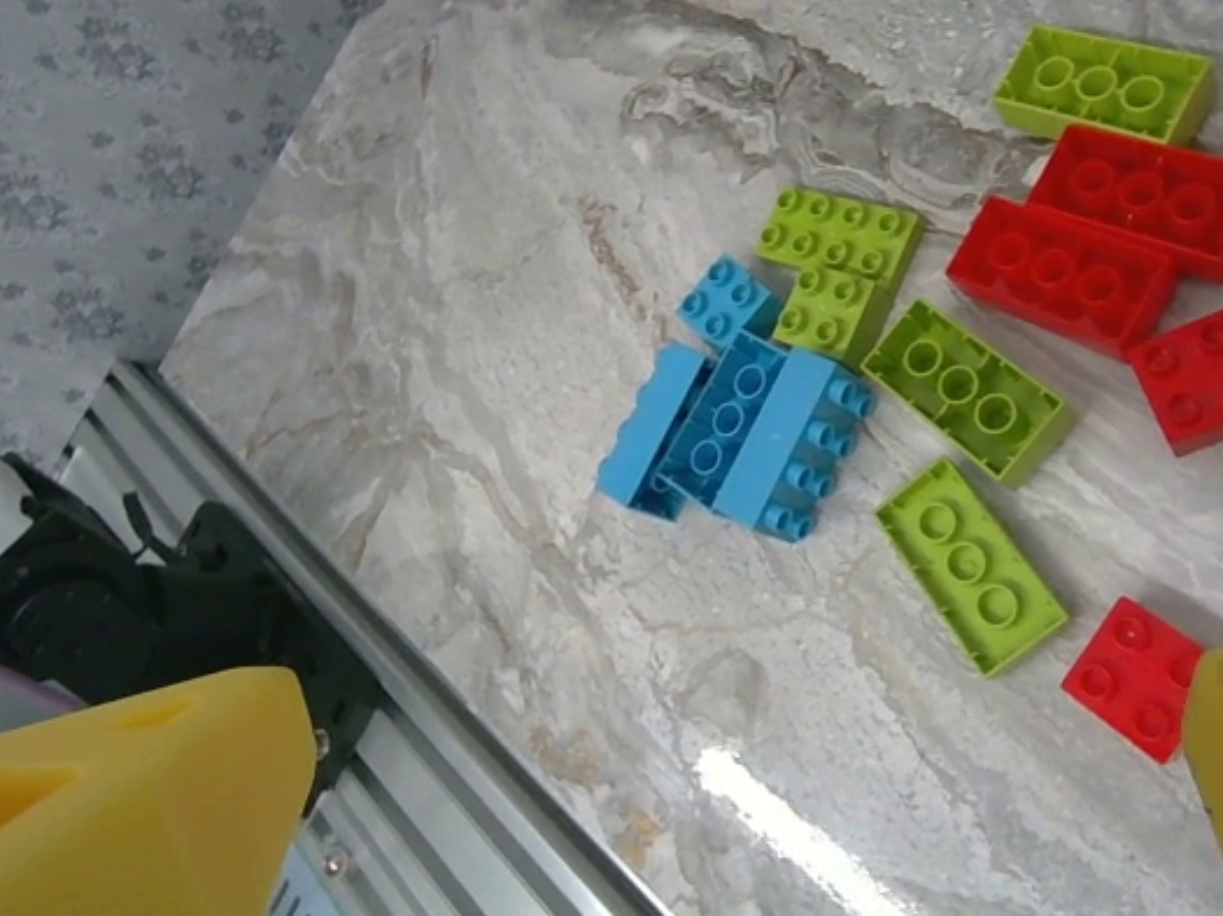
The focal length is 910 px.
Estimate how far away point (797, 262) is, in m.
0.36
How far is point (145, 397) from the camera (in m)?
0.62
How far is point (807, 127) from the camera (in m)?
0.39
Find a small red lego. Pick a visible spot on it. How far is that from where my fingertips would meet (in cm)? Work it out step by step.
Where the fingertips would meet: pixel (747, 702), depth ≈ 9.3 cm
Small red lego: pixel (1135, 677), depth ≈ 24.4 cm
Forward = object depth - fingertip depth = 24.4 - 9.3 = 15.1 cm
Right of the fingertips ≈ 10.6 cm
Down from the fingertips ≈ 5.1 cm
Total distance = √(forward² + right² + down²) = √(15.1² + 10.6² + 5.1²) = 19.1 cm
